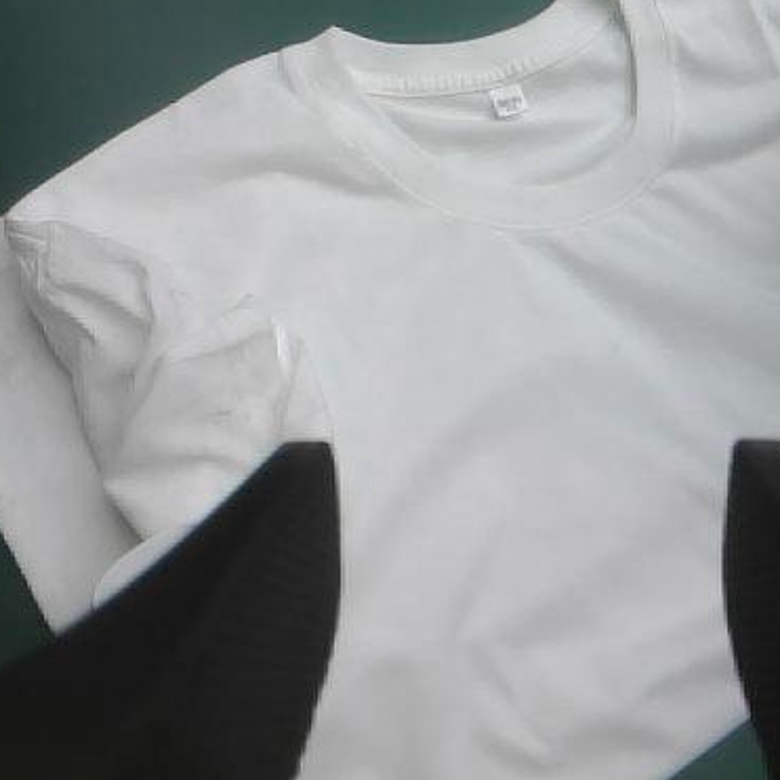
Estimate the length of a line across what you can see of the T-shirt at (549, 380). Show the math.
Actual span ≈ 33.5 cm
Opposite edges: (366, 39), (735, 725)
Span in the image = sqrt((735 - 366)^2 + (725 - 39)^2) = 779 px
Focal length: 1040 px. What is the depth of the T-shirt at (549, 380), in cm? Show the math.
Distance from the camera = focal length * actual span / span in the image = 1040 * 33.5 / 779 = 44.7 cm
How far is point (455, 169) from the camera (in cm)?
47.4
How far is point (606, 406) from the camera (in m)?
0.448
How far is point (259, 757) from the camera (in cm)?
9.0
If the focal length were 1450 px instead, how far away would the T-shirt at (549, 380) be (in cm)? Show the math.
Distance from the camera = focal length * actual span / span in the image = 1450 * 33.5 / 779 = 62.4 cm
